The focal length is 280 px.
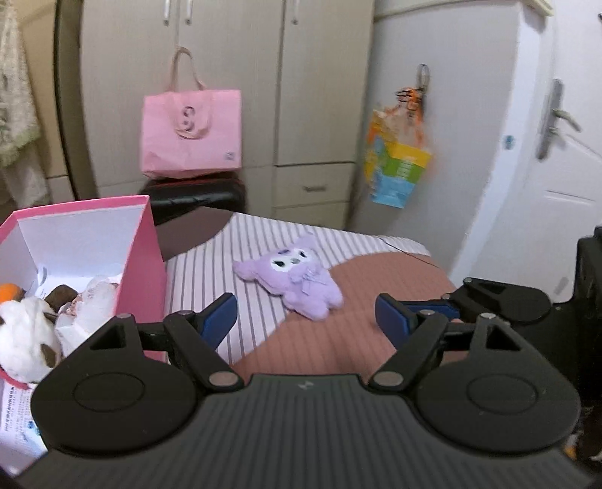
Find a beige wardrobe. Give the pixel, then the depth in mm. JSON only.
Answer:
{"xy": [233, 75], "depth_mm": 807}

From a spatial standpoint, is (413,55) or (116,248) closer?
(116,248)

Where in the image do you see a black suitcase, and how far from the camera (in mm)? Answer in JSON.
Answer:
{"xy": [196, 196], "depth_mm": 788}

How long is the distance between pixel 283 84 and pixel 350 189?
0.554 meters

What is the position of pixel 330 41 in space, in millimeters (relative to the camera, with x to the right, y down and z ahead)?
(95, -685, 836)

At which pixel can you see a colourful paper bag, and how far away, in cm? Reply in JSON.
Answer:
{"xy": [398, 165], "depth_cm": 70.5}

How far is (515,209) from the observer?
58.7 centimetres

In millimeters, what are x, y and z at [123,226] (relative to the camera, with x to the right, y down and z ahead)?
(-195, -7, 259)

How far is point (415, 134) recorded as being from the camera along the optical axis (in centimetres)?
71.5

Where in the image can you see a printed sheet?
(14, 410)

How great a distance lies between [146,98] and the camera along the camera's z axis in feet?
2.314

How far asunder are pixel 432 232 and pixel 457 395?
763 mm

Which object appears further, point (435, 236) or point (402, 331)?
point (435, 236)

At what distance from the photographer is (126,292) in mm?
163

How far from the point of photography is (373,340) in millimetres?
269

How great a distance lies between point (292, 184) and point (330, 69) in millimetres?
485

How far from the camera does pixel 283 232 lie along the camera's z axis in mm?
421

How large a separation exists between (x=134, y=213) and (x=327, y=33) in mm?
923

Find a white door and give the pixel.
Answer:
[556,169]

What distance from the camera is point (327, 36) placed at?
0.822 m

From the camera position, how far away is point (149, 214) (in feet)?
0.825

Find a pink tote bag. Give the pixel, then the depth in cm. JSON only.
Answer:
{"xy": [189, 131], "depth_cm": 75.8}

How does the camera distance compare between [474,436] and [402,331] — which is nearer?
[474,436]
